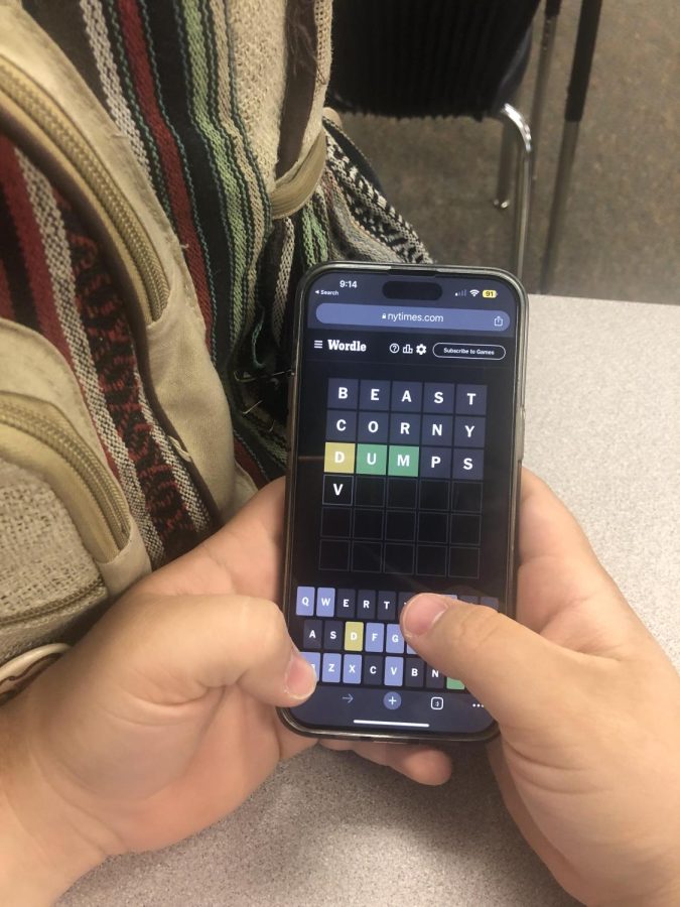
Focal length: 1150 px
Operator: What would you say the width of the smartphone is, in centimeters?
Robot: Approximately 7.2 cm
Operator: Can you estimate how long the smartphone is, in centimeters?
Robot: Approximately 15.0 cm
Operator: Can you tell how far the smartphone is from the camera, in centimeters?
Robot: Approximately 36.4 cm
